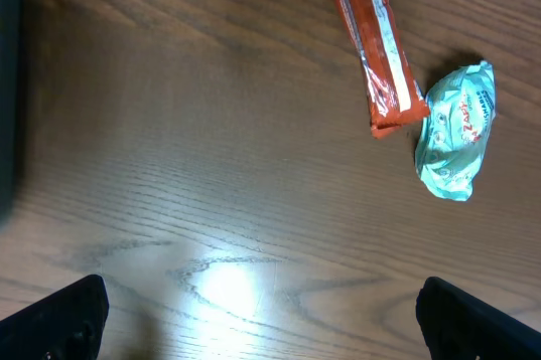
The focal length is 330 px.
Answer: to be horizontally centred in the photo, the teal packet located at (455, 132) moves left.
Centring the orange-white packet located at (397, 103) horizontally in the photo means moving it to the left.
